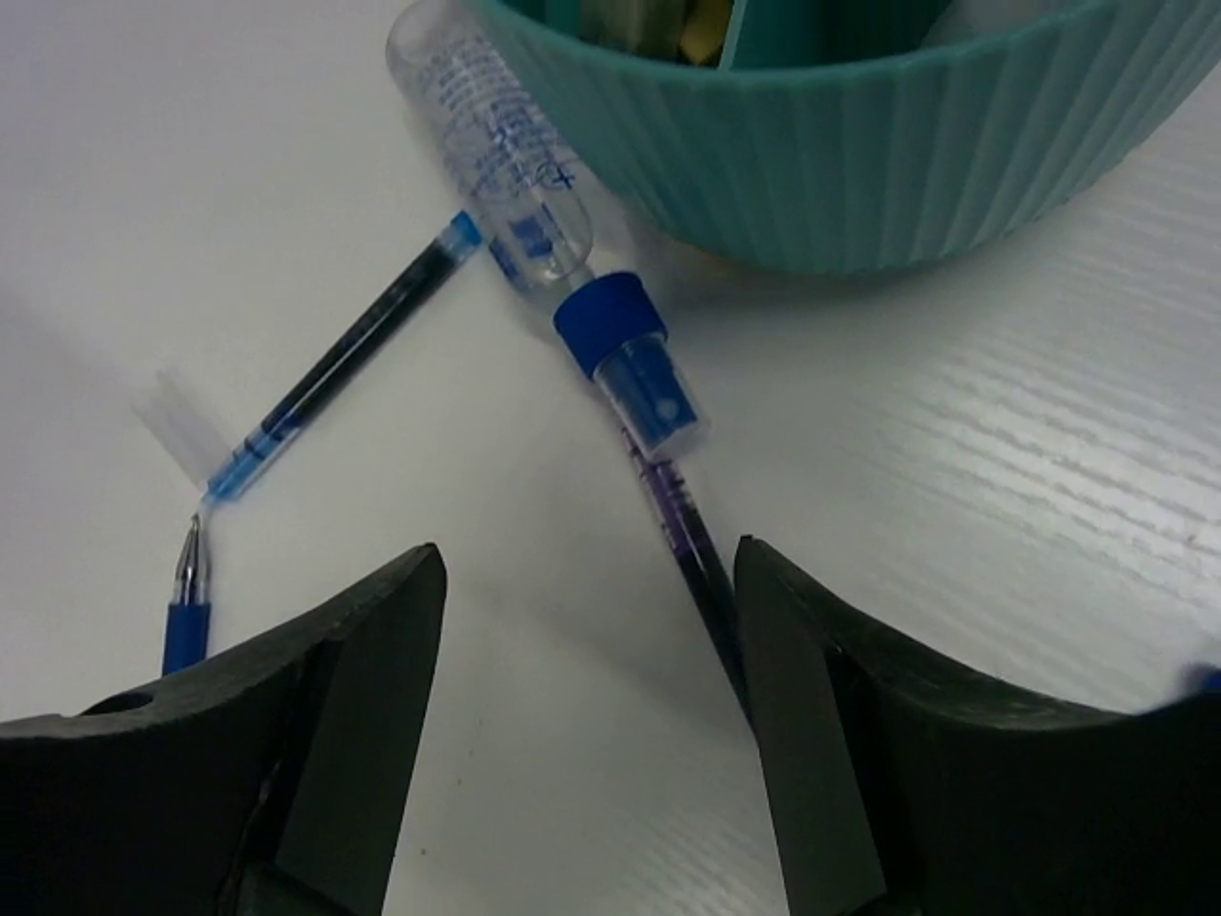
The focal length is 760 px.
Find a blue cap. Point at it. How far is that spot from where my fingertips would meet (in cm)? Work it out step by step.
Where the fingertips would meet: at (587, 561), depth ≈ 14.9 cm
Blue cap: at (607, 313), depth ≈ 16.6 cm
Forward = object depth − fingertip depth = 16.6 − 14.9 = 1.7 cm
Right of the fingertips ≈ 0.4 cm
Down from the fingertips ≈ -5.2 cm
Total distance = √(forward² + right² + down²) = √(1.7² + 0.4² + (-5.2)²) = 5.5 cm
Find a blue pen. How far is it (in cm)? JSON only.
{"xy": [187, 619], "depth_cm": 21.5}
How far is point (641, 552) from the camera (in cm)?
18.2
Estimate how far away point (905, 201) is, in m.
0.117
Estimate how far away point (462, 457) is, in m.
0.200
